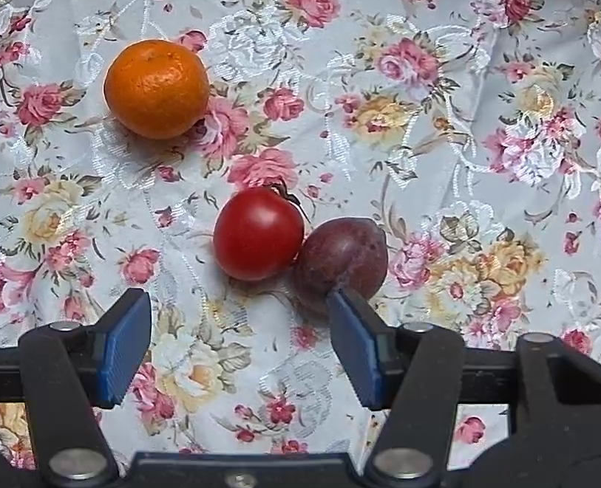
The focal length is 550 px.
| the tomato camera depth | 21 centimetres |
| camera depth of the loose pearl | Loose pearl not visible |
